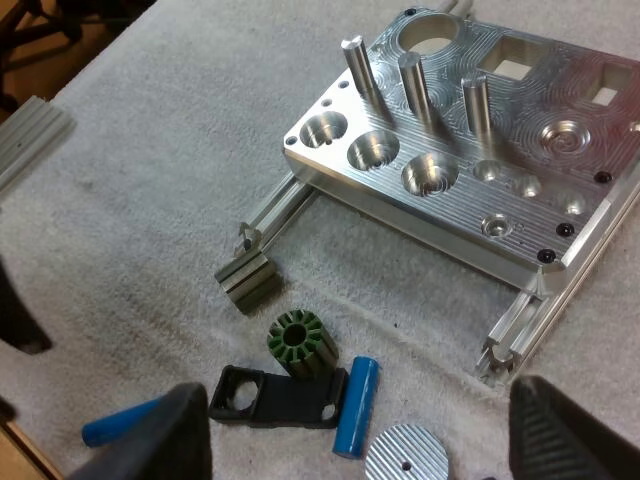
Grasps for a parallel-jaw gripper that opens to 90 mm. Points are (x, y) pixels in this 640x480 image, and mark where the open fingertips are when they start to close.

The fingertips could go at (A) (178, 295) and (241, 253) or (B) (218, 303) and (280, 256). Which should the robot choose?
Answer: B

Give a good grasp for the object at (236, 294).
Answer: [[209, 298], [303, 273]]

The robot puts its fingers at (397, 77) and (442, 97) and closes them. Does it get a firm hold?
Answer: Yes

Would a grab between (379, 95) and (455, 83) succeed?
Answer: Yes

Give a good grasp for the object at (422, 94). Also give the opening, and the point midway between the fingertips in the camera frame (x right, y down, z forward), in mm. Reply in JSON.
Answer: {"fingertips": [[391, 97], [442, 82]], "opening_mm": 38, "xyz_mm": [67, -120, 460]}

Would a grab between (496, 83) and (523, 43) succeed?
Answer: No

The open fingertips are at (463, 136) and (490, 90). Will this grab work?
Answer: Yes

